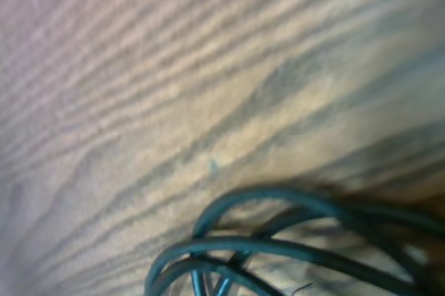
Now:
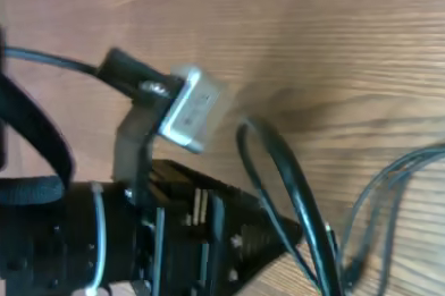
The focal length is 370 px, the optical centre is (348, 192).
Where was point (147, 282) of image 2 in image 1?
moved
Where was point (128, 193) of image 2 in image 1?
out of view
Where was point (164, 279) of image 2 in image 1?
out of view
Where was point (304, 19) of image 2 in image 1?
out of view
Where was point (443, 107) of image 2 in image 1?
[181, 125]
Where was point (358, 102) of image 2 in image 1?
[85, 172]
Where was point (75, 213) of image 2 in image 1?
out of view
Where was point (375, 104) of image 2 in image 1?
[103, 166]
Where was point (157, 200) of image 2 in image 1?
out of view
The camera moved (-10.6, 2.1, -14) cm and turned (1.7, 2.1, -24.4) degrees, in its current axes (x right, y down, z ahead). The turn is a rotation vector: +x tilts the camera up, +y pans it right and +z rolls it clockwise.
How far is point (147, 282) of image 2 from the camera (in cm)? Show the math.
Same point in image 1: it moved, so can't triangulate
Depth ≈ 19.5 cm
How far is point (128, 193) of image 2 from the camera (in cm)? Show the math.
Same point in image 1: out of view, so can't triangulate
Depth ≈ 19.4 cm
